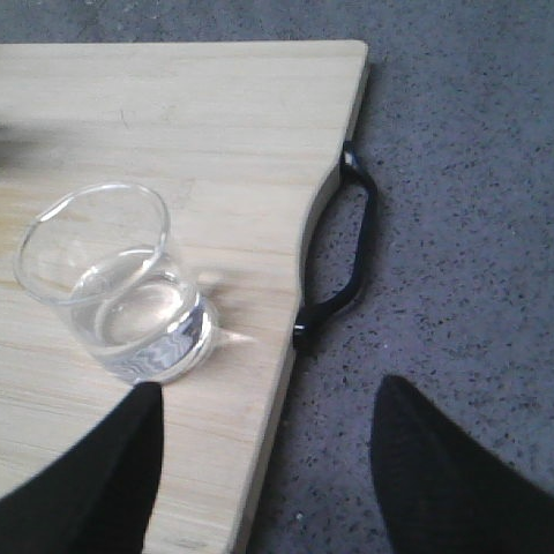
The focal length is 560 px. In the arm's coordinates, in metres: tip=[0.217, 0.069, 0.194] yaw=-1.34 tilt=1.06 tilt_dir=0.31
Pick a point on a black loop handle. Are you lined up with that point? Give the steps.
Black loop handle: pixel (311, 316)
Where the gripper would land, going straight down: (320, 531)
Offset right in the image ≈ 0.004 m
Offset up in the image ≈ 0.072 m
Image right, in the arm's axes = (cos(yaw), sin(yaw)) = (cos(-1.34), sin(-1.34)) = (0.229, -0.973)
Image up, in the arm's axes = (-sin(yaw), cos(yaw)) = (0.973, 0.229)
Move = offset right × image right + offset up × image up = 0.004 × (0.229, -0.973) + 0.072 × (0.973, 0.229) = (0.071, 0.013) m
Goal = tip + move = (0.217, 0.069) + (0.071, 0.013) = (0.288, 0.082) m
Distance to move = √(0.071² + 0.013²) = 0.072 m
Lined up (within 0.02 m)? 0.072 ≥ 0.02, so no
